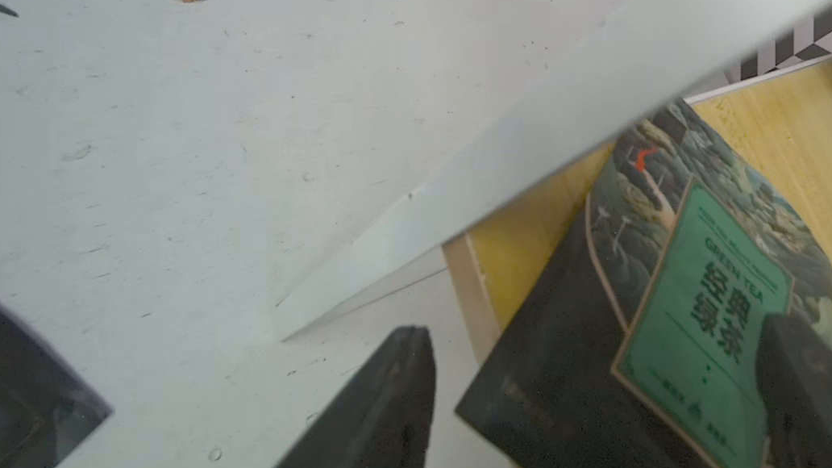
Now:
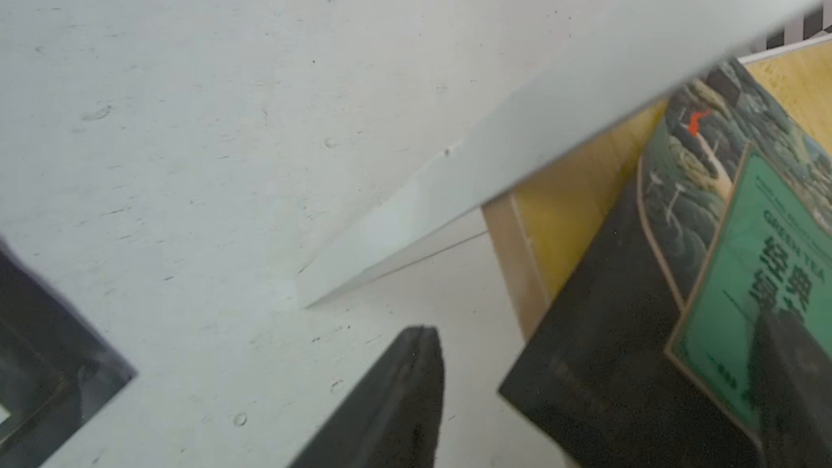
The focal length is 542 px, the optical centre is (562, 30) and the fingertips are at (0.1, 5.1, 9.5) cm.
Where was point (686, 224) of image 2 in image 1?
[631, 253]
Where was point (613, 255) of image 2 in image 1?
[562, 284]
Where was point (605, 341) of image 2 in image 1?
[554, 362]
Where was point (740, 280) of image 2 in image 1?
[682, 303]
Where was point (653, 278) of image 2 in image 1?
[599, 304]
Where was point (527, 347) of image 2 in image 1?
[481, 370]
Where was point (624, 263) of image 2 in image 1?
[572, 291]
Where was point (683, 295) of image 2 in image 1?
[627, 318]
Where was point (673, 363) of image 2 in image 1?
[618, 380]
